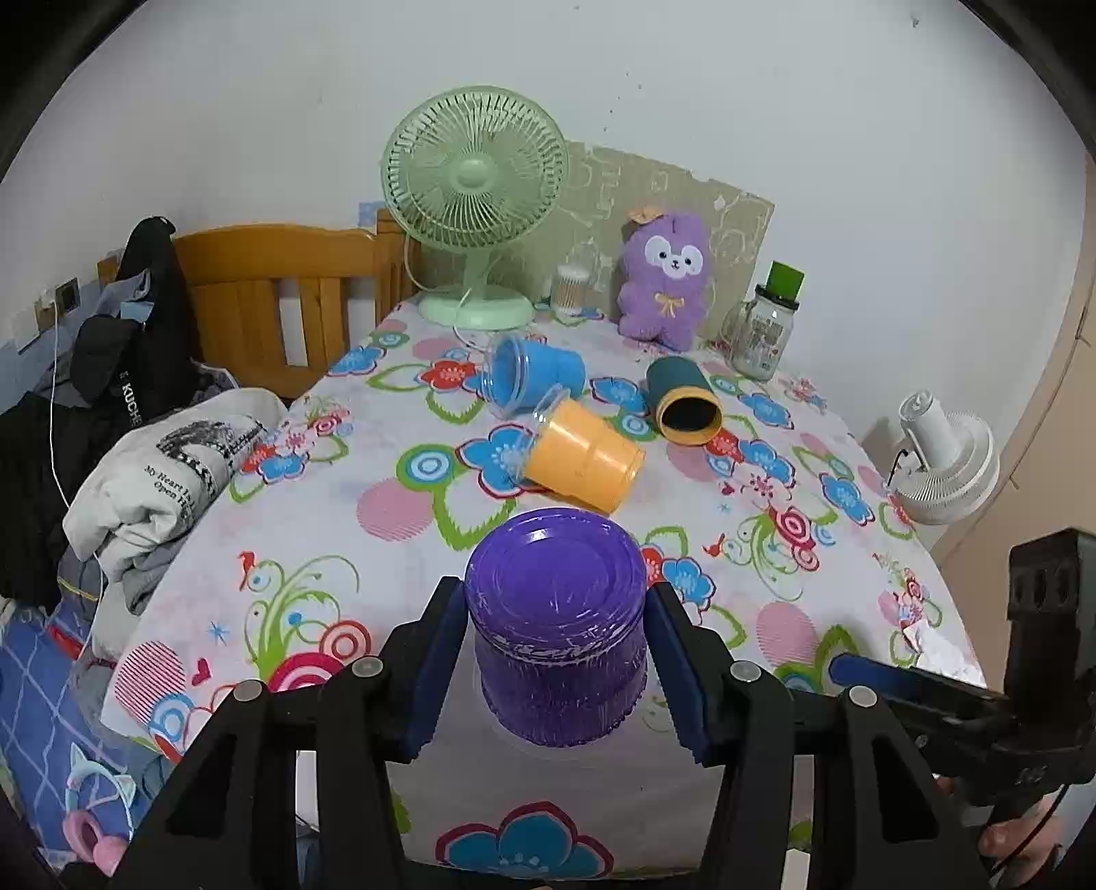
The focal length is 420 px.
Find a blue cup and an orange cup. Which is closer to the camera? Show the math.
Blue cup: at (519, 372), depth ≈ 35.9 cm
Orange cup: at (576, 455), depth ≈ 28.0 cm
Depths: 28.0 < 35.9
Closer to the camera: orange cup
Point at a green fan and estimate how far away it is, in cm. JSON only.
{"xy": [473, 168], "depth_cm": 36.0}
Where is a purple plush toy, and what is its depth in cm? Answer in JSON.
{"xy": [664, 304], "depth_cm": 56.2}
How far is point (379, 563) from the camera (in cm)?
24.6
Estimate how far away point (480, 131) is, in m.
0.343
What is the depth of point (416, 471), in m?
0.315
